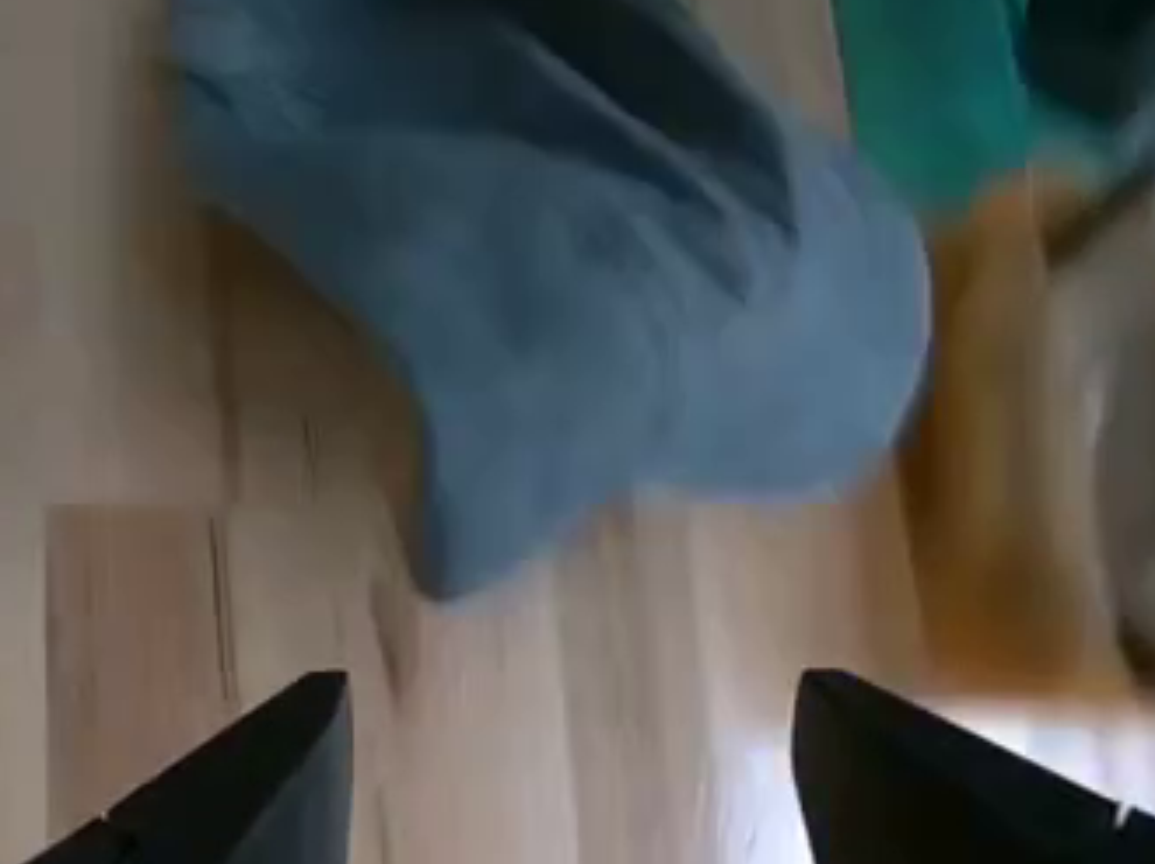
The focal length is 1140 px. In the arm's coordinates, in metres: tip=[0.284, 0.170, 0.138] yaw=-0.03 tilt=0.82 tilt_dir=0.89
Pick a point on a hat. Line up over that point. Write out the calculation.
Hat: at (537, 204)
Going straight down, the gripper lands at: (126, 770)
Error right in the image: about 0.056 m
Error up in the image: about 0.114 m
Image right, in the arm's axes = (cos(yaw), sin(yaw)) = (cos(-0.03), sin(-0.03)) = (1.000, -0.030)
Image up, in the arm's axes = (-sin(yaw), cos(yaw)) = (0.030, 1.000)
Move = error right * image right + error up * image up = 0.056 * (1.000, -0.030) + 0.114 * (0.030, 1.000) = (0.059, 0.112) m
Goal = tip + move = (0.284, 0.170) + (0.059, 0.112) = (0.343, 0.282) m
Distance to move = sqrt(0.059^2 + 0.112^2) = 0.127 m
Lined up before the move (within 0.02 m)? 0.127 >= 0.02, so no
